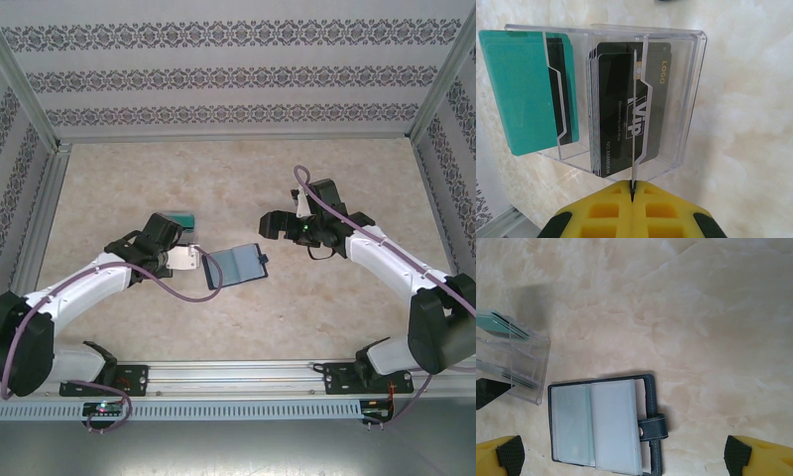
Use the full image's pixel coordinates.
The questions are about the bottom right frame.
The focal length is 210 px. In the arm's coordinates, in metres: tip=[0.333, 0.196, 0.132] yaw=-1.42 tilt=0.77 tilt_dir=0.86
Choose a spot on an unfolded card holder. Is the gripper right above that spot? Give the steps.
Unfolded card holder: at (607, 426)
Going straight down, the gripper lands at: (692, 416)
Gap right in the image ≈ -0.088 m
Gap up in the image ≈ -0.015 m
Image right, in the arm's axes = (cos(yaw), sin(yaw)) = (cos(-1.42), sin(-1.42)) = (0.150, -0.989)
Image up, in the arm's axes = (-sin(yaw), cos(yaw)) = (0.989, 0.150)
Move = gap right × image right + gap up × image up = -0.088 × (0.150, -0.989) + (-0.015) × (0.989, 0.150) = (-0.028, 0.085) m
Target = tip + move = (0.333, 0.196) + (-0.028, 0.085) = (0.305, 0.281) m
Distance to move = √((-0.028)² + 0.085²) = 0.089 m
Lined up (within 0.02 m)? 0.089 ≥ 0.02, so no
